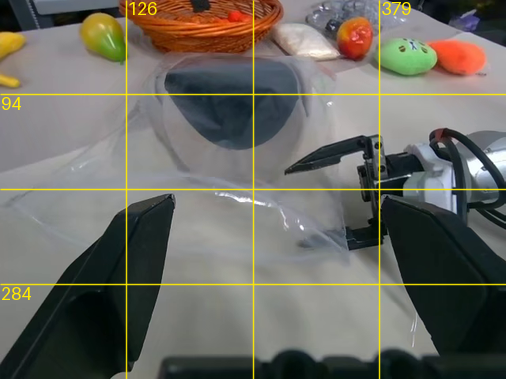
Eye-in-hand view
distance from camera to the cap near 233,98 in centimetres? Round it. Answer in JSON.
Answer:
{"result_cm": 34}
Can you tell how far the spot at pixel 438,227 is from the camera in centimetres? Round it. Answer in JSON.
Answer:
{"result_cm": 7}
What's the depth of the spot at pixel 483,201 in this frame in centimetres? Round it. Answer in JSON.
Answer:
{"result_cm": 22}
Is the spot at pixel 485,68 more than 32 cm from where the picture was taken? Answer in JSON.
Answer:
{"result": true}
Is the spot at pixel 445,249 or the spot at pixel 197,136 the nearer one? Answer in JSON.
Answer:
{"result": "spot at pixel 445,249"}
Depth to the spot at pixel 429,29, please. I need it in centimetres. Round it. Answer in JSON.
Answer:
{"result_cm": 65}
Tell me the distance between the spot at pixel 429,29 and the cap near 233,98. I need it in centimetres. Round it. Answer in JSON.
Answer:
{"result_cm": 56}
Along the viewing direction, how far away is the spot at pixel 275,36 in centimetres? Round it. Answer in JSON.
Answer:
{"result_cm": 55}
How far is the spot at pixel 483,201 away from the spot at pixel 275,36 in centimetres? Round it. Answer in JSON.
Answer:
{"result_cm": 45}
